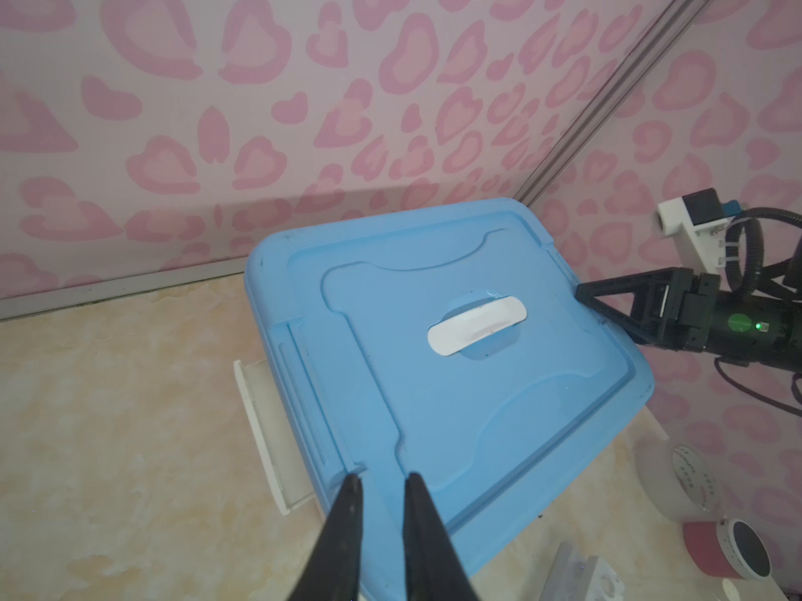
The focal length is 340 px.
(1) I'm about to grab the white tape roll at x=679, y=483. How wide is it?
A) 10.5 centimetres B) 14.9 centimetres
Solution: A
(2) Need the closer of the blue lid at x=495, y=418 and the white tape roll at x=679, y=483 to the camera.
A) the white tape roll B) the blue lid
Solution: B
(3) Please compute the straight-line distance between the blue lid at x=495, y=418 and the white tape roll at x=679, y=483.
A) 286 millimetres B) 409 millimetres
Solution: B
